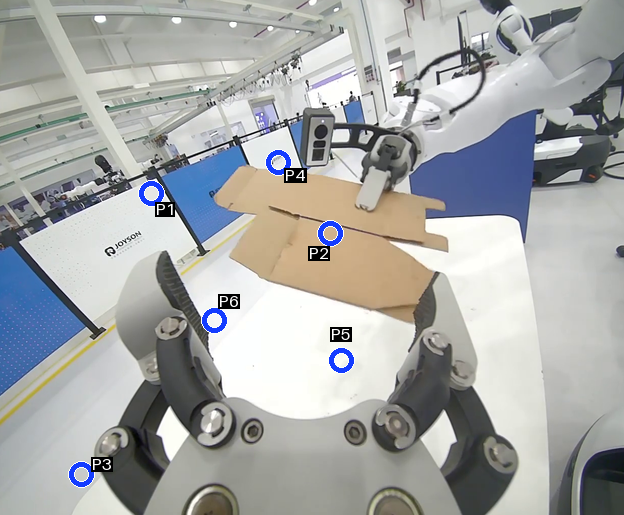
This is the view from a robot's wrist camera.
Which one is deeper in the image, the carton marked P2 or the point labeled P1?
point labeled P1
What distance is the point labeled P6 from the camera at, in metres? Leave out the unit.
1.89
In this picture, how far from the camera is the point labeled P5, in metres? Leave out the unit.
0.44
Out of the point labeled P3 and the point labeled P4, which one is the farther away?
point labeled P4
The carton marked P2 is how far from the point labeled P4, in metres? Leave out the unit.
4.52
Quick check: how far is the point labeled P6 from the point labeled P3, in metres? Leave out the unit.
1.13
